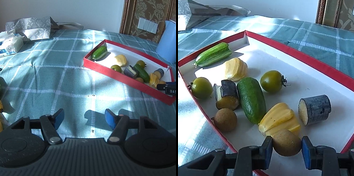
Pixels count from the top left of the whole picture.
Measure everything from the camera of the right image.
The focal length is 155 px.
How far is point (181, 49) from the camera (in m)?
0.336
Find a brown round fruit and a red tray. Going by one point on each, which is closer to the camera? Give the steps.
Brown round fruit: at (287, 142), depth ~ 13.2 cm
Red tray: at (321, 65), depth ~ 25.4 cm
Depths: 13.2 < 25.4
Answer: brown round fruit
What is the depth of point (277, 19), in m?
0.482
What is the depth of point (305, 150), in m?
0.109
